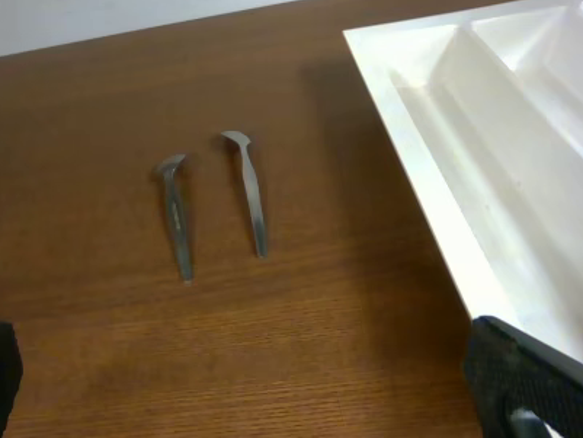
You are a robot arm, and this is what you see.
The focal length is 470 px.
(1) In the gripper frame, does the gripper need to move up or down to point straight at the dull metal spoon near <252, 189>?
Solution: down
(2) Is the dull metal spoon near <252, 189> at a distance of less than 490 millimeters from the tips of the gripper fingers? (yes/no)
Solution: yes
